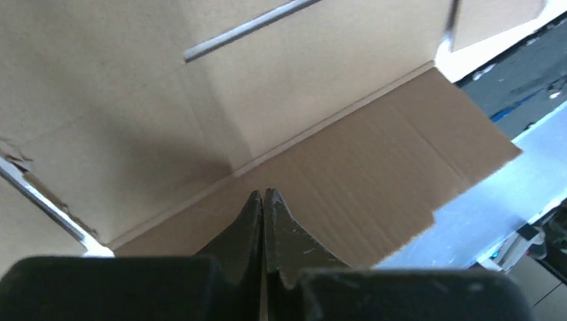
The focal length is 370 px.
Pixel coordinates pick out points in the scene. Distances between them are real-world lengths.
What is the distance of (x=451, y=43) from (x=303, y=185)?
10.9cm

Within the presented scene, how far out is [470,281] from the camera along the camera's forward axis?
0.112 feet

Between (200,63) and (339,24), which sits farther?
(339,24)

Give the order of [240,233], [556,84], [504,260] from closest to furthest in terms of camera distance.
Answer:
[240,233] < [556,84] < [504,260]

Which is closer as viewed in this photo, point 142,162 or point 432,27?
point 142,162

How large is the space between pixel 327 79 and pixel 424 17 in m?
0.054

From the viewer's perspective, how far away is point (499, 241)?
25.96 inches

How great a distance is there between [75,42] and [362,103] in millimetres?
129

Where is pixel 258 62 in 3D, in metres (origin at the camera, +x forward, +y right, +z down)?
(0.131, -0.009, -0.035)

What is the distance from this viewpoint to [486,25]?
0.196 m

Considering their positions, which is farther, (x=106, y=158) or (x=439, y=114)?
(x=439, y=114)

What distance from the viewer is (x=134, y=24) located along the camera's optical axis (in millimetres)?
98

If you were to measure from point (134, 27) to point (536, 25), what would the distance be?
0.242m

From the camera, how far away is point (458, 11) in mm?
175

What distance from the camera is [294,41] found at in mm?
133

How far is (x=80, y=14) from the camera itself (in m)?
0.089

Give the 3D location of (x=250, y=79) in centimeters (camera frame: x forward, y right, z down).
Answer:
(13.4, -1.2, -3.0)

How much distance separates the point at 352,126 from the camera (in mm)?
178

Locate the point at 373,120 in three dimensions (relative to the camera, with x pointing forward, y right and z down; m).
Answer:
(0.179, 0.043, -0.019)

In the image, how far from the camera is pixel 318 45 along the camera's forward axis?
0.141m

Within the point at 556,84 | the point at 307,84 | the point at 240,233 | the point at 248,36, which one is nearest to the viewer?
the point at 240,233

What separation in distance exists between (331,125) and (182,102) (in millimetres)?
79
